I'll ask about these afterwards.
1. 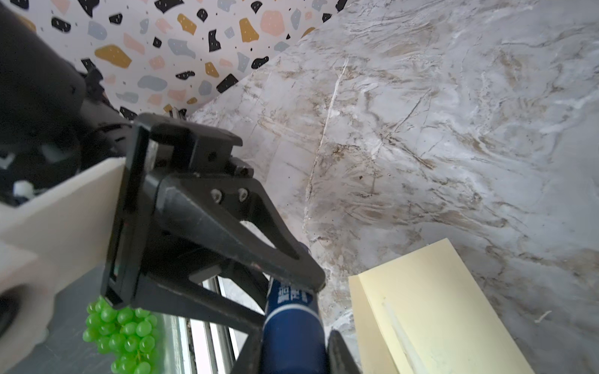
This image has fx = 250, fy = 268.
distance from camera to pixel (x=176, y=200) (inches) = 4
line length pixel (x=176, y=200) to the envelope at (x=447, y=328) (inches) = 11
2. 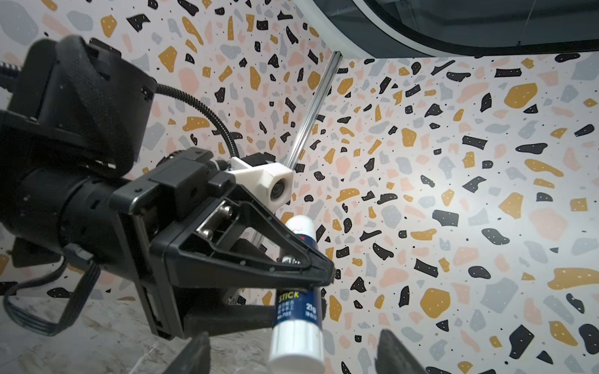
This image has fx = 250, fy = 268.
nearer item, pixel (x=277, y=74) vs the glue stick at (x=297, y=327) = glue stick at (x=297, y=327)
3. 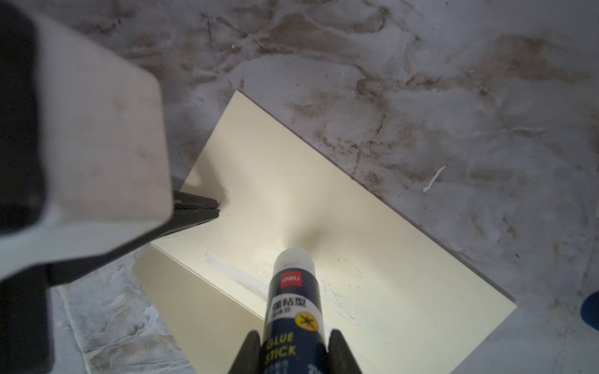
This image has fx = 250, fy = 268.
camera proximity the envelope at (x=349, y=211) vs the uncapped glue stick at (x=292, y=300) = uncapped glue stick
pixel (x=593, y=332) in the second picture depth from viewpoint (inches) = 17
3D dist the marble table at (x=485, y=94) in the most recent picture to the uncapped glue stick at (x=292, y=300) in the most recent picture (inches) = 6
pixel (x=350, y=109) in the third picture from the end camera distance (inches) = 18
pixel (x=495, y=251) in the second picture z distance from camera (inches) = 22
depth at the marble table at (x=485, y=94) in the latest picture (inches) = 6
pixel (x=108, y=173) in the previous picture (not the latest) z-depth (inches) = 7
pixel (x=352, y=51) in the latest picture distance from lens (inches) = 6
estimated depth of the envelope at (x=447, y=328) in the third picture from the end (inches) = 10
